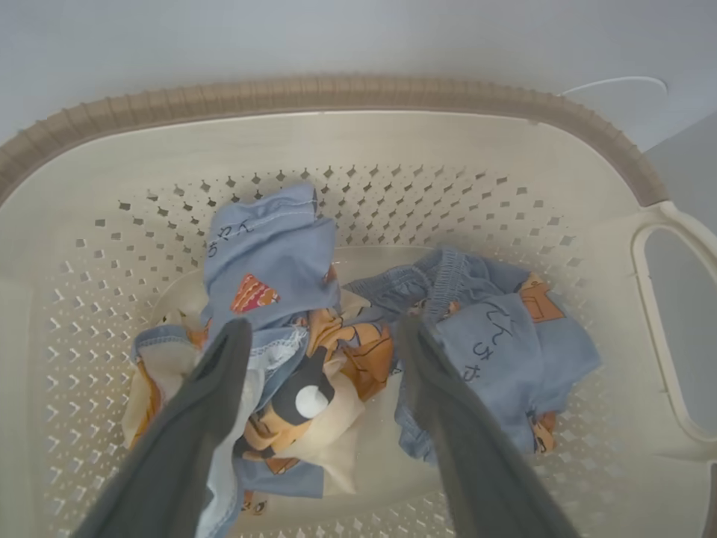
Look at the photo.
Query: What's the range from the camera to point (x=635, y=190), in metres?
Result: 0.171 m.
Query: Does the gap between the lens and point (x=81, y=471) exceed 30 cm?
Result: No
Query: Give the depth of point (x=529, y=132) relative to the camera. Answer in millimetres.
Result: About 172 mm.
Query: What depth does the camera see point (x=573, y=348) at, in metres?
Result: Close to 0.189 m.
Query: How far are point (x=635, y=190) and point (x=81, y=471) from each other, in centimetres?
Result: About 26.9 cm.
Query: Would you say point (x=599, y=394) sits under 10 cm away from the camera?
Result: No
